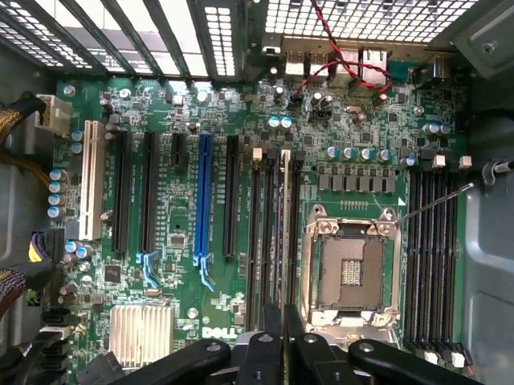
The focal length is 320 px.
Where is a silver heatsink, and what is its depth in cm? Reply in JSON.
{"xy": [140, 333], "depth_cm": 23.2}
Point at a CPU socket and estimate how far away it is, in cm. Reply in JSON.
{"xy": [350, 269], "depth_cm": 24.5}
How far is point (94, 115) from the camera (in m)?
0.24
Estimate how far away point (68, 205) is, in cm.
23.6
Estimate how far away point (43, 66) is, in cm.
22.5
